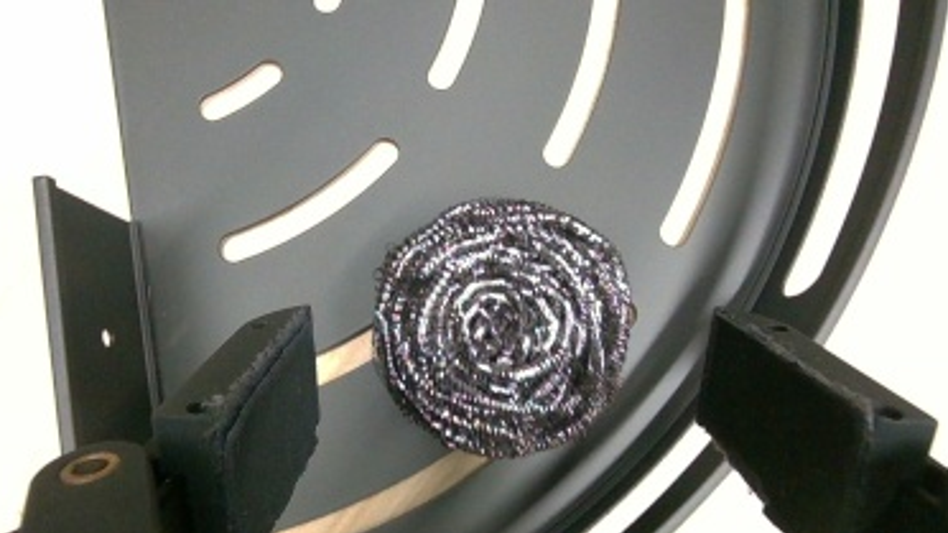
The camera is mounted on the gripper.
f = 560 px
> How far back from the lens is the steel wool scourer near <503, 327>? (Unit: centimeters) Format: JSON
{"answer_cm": 11.3}
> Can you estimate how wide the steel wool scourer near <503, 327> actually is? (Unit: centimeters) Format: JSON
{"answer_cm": 5.4}
